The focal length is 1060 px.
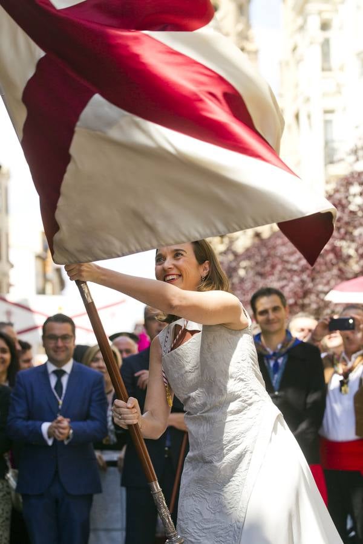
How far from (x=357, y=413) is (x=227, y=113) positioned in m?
4.77

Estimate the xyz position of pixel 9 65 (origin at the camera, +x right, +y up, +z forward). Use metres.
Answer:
(-0.86, 1.04, 5.34)

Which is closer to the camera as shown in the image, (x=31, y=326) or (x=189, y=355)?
(x=189, y=355)

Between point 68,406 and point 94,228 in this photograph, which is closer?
point 94,228

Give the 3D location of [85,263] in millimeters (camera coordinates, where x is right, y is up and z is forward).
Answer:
(-436, 40, 4836)

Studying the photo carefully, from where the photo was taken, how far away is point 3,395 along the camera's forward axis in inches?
369

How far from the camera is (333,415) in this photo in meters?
9.55

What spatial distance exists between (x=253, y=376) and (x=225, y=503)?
61 cm

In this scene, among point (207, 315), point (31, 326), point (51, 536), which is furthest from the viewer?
point (31, 326)

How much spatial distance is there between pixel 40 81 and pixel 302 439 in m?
4.73

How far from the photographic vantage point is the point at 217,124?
203 inches

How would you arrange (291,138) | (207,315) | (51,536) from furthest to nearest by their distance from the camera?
(291,138)
(51,536)
(207,315)

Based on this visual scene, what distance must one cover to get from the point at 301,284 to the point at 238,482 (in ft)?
93.1

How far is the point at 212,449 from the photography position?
16.4 feet

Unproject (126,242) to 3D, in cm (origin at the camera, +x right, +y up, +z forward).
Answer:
(-25, 14, 494)

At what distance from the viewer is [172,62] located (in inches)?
211

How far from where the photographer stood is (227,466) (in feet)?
16.3

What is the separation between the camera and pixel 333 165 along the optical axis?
144 ft

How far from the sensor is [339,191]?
28109mm

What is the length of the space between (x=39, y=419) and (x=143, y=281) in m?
4.71

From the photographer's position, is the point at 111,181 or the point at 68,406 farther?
the point at 68,406

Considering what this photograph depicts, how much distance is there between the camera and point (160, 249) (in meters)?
5.26

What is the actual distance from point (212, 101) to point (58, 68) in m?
0.78
